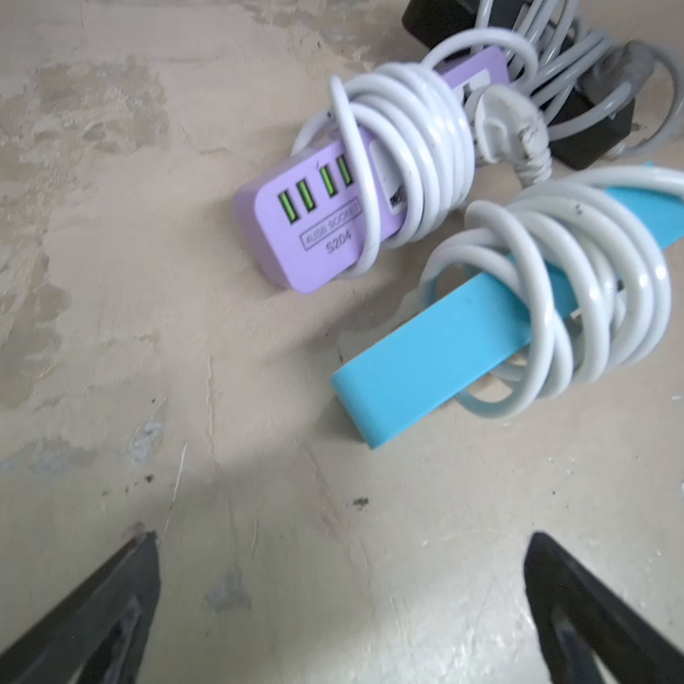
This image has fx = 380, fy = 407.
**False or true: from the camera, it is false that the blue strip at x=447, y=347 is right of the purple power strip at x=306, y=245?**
False.

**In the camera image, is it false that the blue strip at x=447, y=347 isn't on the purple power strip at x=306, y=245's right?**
Yes.

